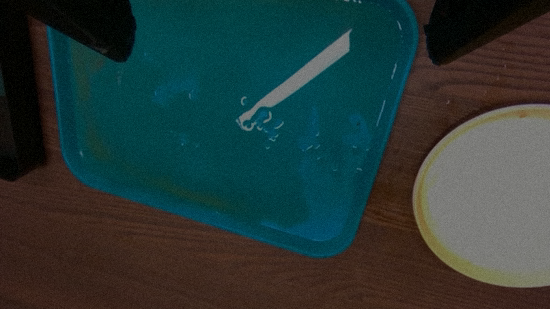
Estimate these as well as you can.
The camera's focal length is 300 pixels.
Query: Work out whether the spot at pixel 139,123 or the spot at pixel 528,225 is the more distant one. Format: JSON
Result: {"estimate": "spot at pixel 139,123"}
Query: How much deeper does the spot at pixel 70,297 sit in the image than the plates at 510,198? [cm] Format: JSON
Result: {"estimate_cm": 27.5}
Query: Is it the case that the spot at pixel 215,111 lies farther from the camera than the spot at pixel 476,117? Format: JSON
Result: {"estimate": true}
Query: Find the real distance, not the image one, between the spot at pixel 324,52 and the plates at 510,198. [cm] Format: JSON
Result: {"estimate_cm": 24.1}
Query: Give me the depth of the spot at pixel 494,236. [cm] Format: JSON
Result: {"estimate_cm": 31.6}
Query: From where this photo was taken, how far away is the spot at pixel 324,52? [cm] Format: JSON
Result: {"estimate_cm": 30.6}
